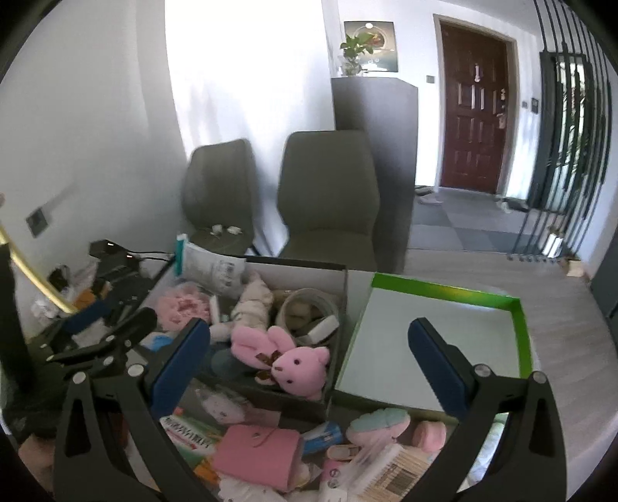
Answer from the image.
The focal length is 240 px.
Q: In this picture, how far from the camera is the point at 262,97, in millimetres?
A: 940 mm
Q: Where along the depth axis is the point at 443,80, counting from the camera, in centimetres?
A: 162.6 cm
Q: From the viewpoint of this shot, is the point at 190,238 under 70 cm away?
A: No
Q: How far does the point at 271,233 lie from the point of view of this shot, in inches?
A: 55.8 in
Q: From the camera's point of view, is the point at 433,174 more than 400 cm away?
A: No
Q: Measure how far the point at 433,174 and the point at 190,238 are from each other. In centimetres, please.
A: 245.8 cm
